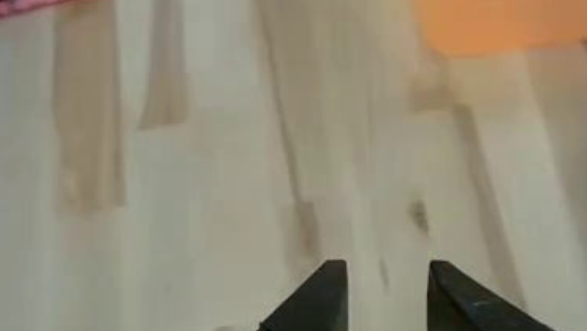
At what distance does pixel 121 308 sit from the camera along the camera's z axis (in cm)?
29.6

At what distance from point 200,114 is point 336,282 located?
259mm

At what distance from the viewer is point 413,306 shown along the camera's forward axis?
0.281 metres

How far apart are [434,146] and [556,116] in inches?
3.25

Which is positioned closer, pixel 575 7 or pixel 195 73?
pixel 575 7

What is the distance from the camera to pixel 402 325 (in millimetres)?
278

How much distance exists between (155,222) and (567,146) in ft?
0.840

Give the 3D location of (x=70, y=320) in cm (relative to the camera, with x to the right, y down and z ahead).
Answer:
(-12.3, 8.7, 29.5)

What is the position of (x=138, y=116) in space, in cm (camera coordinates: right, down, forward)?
(-9.6, -3.0, 33.9)

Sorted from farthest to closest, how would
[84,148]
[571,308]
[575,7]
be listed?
[84,148] → [575,7] → [571,308]

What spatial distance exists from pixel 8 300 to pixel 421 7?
313 mm

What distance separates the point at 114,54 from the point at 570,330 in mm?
329

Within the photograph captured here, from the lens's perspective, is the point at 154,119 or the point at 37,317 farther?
the point at 154,119

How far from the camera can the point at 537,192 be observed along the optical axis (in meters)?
0.299

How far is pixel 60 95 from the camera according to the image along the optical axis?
0.349 metres

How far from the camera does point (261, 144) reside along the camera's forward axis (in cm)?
32.6

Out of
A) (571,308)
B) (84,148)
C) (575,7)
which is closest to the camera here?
(571,308)

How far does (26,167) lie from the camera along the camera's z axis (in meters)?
0.333

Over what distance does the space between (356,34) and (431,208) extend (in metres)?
0.129

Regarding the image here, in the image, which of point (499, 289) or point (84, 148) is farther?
point (84, 148)

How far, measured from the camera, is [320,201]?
1.013 feet

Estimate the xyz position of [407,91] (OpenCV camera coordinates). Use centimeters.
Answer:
(7.4, -4.8, 33.1)

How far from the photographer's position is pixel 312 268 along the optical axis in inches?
11.60
